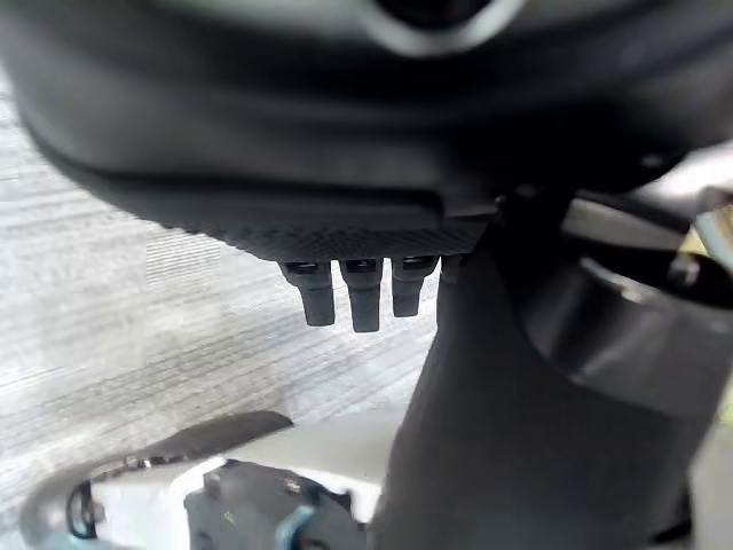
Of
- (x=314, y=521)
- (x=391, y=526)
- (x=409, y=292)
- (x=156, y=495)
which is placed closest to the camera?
(x=391, y=526)

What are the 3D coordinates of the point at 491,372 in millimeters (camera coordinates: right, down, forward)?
(19, 14, 60)

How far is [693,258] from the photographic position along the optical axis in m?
0.062

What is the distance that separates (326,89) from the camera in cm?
3.7

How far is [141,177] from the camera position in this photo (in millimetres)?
47

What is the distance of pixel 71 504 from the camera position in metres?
0.219

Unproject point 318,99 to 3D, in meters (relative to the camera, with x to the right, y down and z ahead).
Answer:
(-0.007, -0.021, 0.038)

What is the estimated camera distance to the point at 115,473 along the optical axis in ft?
0.817

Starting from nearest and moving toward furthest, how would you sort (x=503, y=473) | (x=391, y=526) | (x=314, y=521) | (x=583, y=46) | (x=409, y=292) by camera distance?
(x=583, y=46)
(x=503, y=473)
(x=391, y=526)
(x=314, y=521)
(x=409, y=292)

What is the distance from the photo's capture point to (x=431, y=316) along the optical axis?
430 mm

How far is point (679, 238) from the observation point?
6.2cm

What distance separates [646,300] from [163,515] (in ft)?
0.747

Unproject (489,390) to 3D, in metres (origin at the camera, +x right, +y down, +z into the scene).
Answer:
(0.018, 0.017, 0.060)

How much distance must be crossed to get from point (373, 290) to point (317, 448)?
7.0cm

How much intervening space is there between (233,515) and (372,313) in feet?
0.359

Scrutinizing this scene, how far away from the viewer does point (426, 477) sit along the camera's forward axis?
6.8 centimetres

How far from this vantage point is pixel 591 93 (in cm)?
3.8

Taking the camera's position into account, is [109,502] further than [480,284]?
Yes

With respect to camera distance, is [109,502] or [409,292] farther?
[109,502]

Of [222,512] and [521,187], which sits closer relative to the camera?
[521,187]

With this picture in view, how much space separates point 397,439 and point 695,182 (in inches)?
2.81

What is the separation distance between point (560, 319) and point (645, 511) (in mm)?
31

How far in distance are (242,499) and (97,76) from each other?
167 millimetres
